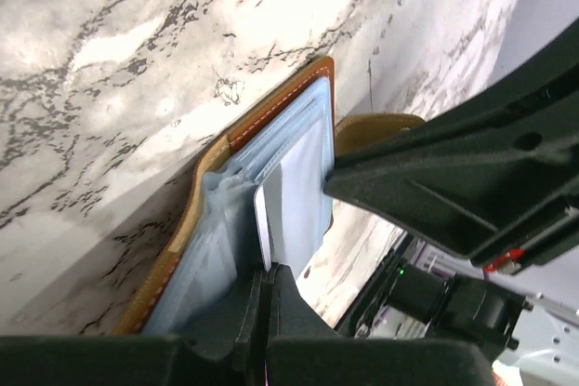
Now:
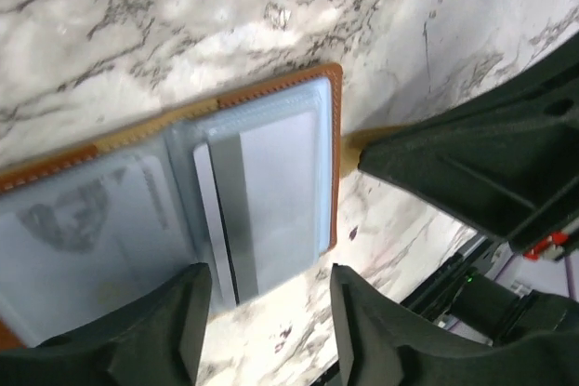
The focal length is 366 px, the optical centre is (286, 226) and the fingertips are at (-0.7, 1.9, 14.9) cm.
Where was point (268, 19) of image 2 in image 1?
[219, 97]
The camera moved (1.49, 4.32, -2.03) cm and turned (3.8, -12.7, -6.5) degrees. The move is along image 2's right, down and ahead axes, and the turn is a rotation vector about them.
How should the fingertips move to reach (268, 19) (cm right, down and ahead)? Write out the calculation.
Match in image 1: (219, 97)
Lens distortion: small
Without the rotation = (219, 97) rotated by (-3.8, 12.7, 6.5) degrees = (314, 123)
Disparity in y = 123 - 19 = 104 px
Pixels from centre = 123 - 226 = -103 px
Depth = (focal length * move down - pixels from centre * move ahead) / disparity = (366 * 4.32 - (-103) * (-2.03)) / 104 = (1581.12 - 209.09) / 104 = 1372.03 / 104 = 13.2 cm
Right of the camera = (x - centre x) * depth / focal length = (268 - 286) * 13.2 / 366 = -0.6 cm
Down from the camera = (y - centre y) * depth / focal length = (19 - 226) * 13.2 / 366 = -7.5 cm
Offset = (right, down, depth) - fingertips = (-0.6, -7.5, 13.2) - (-0.7, 1.9, 14.9) = (0.1, -9.4, -1.7) cm
Would closing now pinch that exact spot? no
